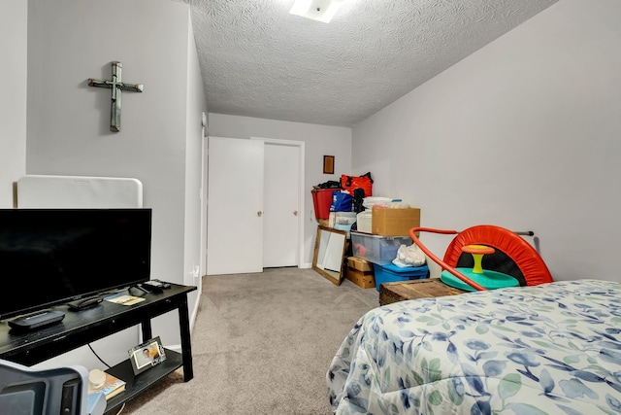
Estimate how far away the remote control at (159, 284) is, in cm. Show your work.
Edge pixels: (146, 281), (170, 287)
Real size parallel to the image plane ~ 14.0 cm
Apparent size = sqrt((170 - 146)**2 + (287 - 281)**2) = 25 px
Focal length ~ 260 px
Distance from the camera = focal length * real size / apparent size = 260 * 14.0 / 25 = 145.6 cm
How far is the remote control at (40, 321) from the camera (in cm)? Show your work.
Edge pixels: (10, 327), (64, 313)
Real size parallel to the image plane ~ 21.7 cm
Apparent size = sqrt((64 - 10)**2 + (327 - 313)**2) = 56 px
Distance from the camera = focal length * real size / apparent size = 260 * 21.7 / 56 = 100.8 cm
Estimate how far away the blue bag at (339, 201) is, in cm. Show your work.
Edge pixels: (331, 201), (352, 201)
Real size parallel to the image plane ~ 30.3 cm
Apparent size = 352 - 331 = 21 px
Distance from the camera = focal length * real size / apparent size = 260 * 30.3 / 21 = 375.1 cm
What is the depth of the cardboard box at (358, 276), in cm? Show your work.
Edge pixels: (345, 275), (374, 281)
Real size parallel to the image plane ~ 35.8 cm
Apparent size = sqrt((374 - 345)**2 + (281 - 275)**2) = 30 px
Distance from the camera = focal length * real size / apparent size = 260 * 35.8 / 30 = 310.3 cm
